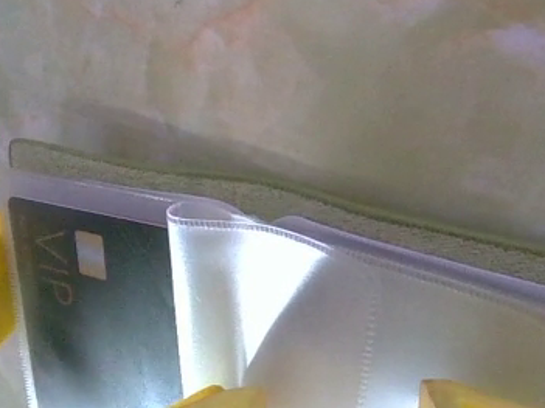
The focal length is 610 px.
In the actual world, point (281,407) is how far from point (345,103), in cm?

6cm

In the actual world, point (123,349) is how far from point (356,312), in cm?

6cm

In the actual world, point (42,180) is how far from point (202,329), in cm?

5cm

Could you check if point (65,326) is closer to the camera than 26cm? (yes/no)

yes

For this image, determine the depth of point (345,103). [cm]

11cm

